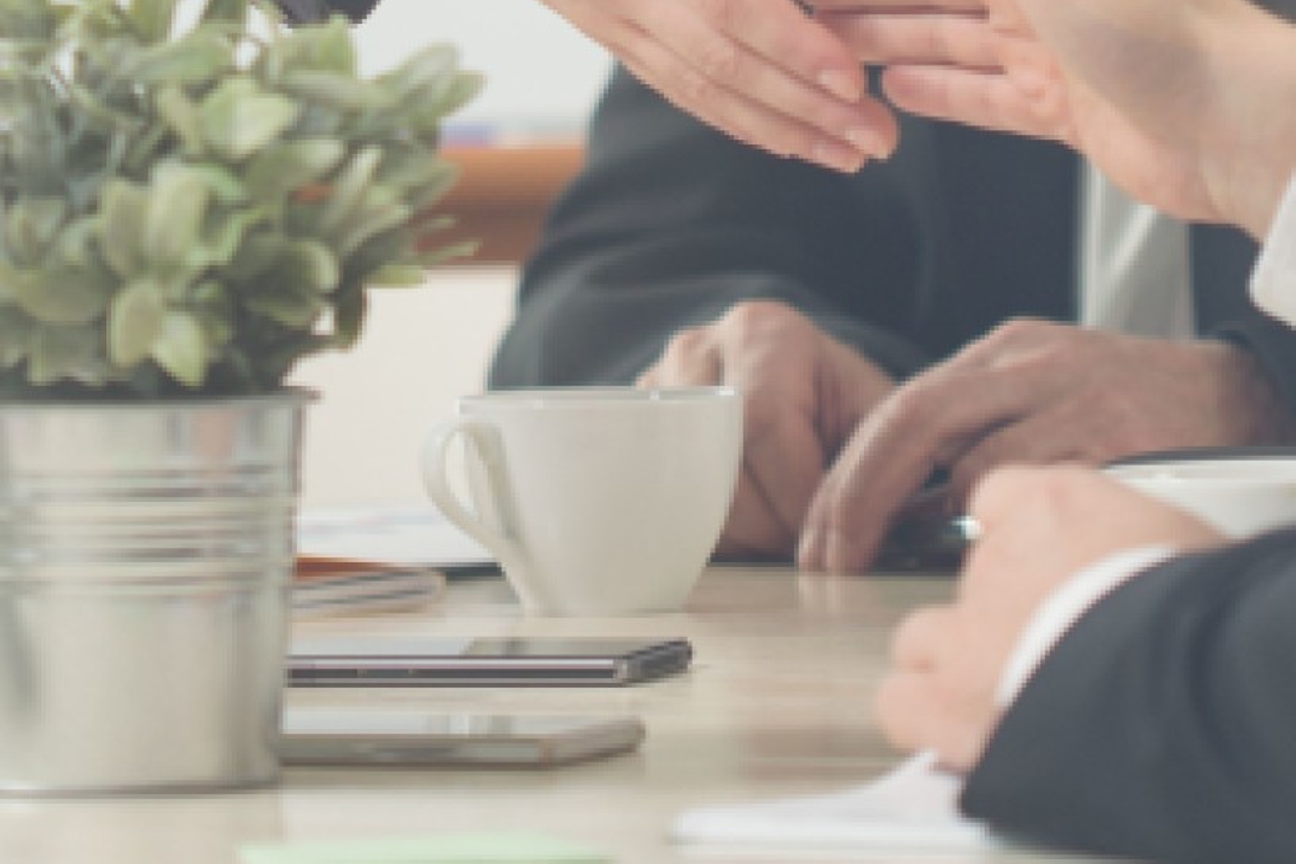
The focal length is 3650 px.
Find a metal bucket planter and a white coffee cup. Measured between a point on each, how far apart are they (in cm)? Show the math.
Metal bucket planter: at (100, 590), depth ≈ 98.7 cm
White coffee cup: at (594, 489), depth ≈ 145.5 cm
Gap across the image ≈ 14.8 cm
Depth gap = 145.5 - 98.7 = 46.8 cm
Total distance = √(gap across the image² + depth gap²) = √(14.8² + 46.8²) = 49.1 cm
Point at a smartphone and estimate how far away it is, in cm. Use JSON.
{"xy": [485, 661], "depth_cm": 123.2}
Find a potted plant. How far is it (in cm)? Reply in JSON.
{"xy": [89, 334], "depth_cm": 97.8}
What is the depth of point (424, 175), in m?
1.00
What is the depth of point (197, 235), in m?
0.97
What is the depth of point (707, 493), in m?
1.48
